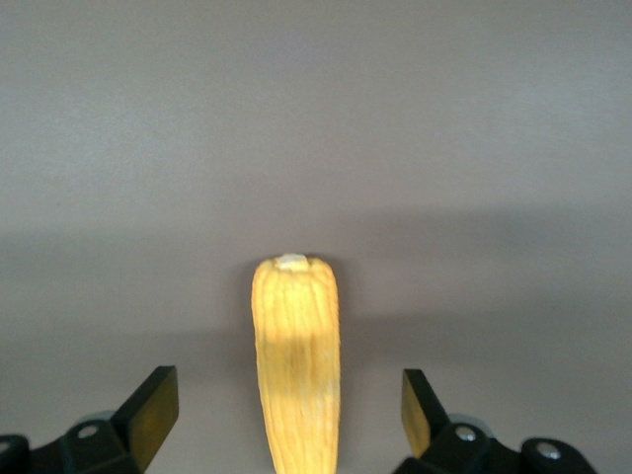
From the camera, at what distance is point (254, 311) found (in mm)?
220

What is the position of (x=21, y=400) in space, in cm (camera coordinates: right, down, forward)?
(-20.9, 11.4, 26.6)

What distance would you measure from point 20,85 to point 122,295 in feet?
0.472

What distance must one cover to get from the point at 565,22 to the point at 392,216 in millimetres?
153

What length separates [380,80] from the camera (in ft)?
0.757

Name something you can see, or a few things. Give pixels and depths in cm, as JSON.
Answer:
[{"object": "corn", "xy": [296, 346], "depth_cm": 21.1}]

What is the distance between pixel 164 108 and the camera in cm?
23.4

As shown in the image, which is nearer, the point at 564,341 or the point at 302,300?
the point at 302,300

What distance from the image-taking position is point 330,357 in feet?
0.716

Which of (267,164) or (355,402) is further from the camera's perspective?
(355,402)

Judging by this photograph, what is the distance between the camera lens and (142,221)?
24.5 cm

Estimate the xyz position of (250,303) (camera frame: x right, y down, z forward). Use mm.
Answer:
(-45, 43, 254)

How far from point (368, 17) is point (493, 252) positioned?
0.541ft

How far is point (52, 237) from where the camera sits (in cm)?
24.7

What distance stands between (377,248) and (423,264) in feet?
0.104

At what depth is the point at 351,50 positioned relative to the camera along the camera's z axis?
228 mm

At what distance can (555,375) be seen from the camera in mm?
261

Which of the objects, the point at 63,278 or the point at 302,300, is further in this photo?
the point at 63,278
